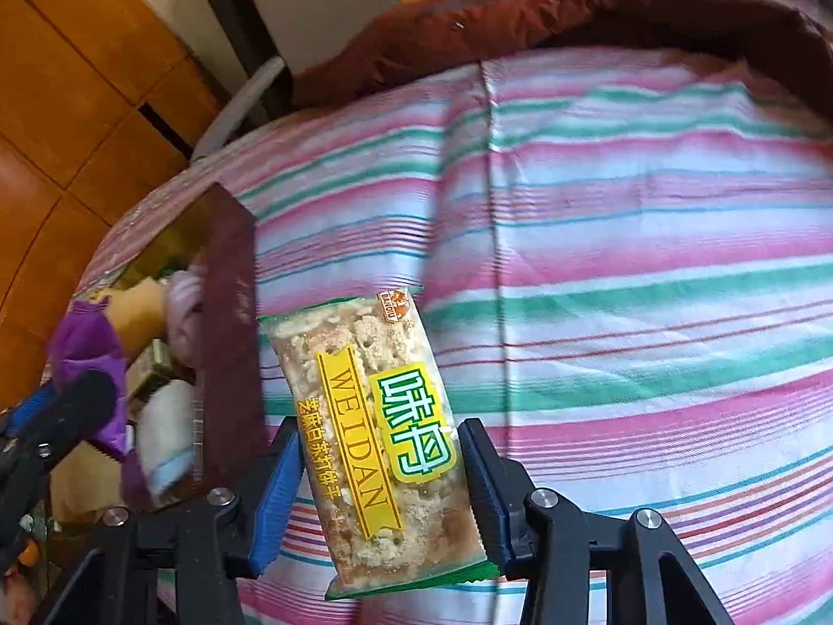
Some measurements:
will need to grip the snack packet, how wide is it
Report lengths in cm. 4.7 centimeters
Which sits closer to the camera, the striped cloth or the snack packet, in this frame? the snack packet
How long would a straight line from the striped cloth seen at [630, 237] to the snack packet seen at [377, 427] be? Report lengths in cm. 16.3 centimeters
